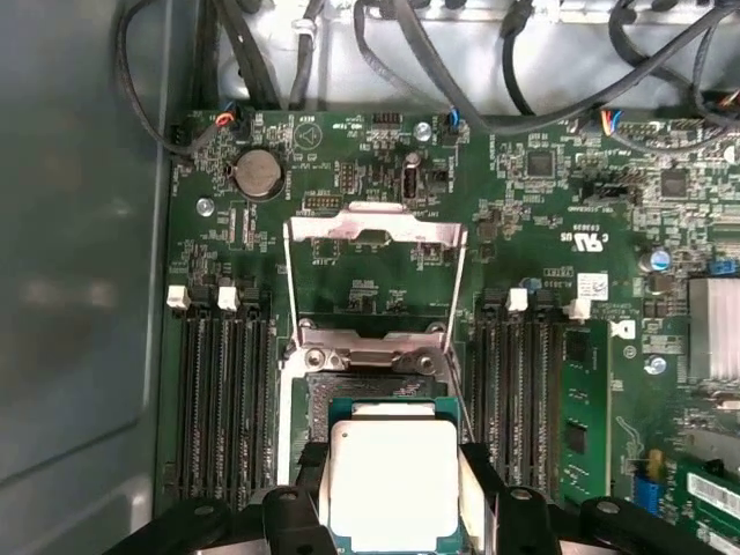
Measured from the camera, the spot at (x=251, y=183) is 0.196 meters away.
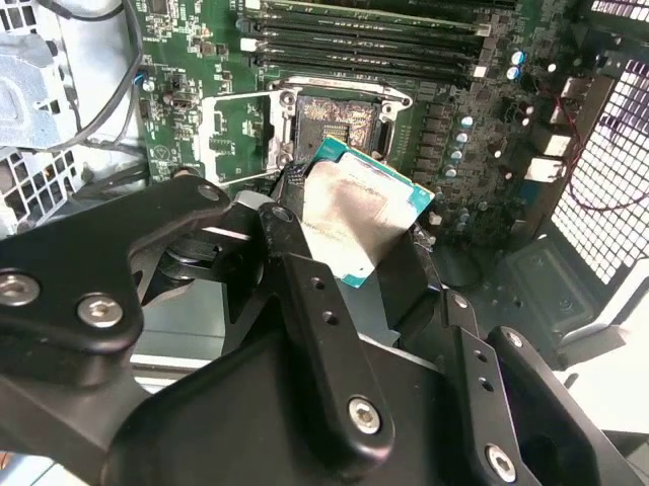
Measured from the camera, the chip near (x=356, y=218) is 0.145 meters away.
